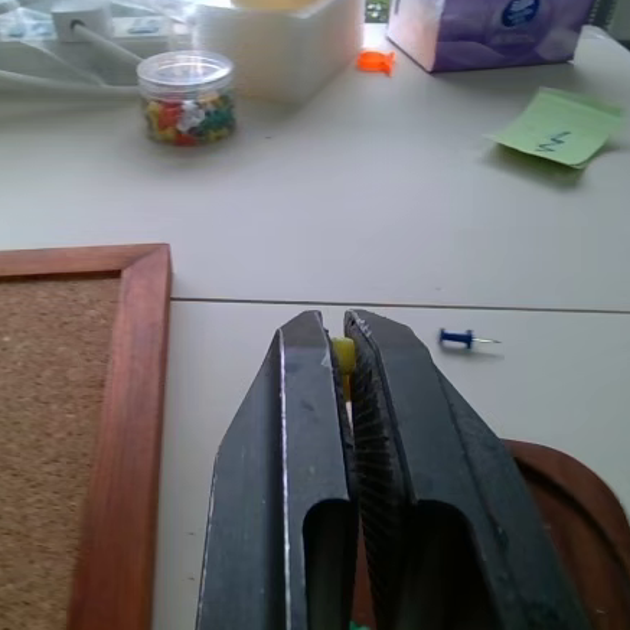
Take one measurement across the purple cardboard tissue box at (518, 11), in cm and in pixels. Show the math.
Actual span: about 15.4 cm
Endpoints: (389, 11), (590, 11)
Span in the image = 590 - 389 = 201 px
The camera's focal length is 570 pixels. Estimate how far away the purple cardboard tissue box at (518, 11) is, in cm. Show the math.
Distance = focal length * actual span / span in the image = 570 * 15.4 / 201 = 43.7 cm
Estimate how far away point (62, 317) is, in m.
0.22
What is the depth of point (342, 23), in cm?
42.3
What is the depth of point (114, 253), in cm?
24.6
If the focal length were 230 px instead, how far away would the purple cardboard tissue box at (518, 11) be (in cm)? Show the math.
Distance = focal length * actual span / span in the image = 230 * 15.4 / 201 = 17.6 cm
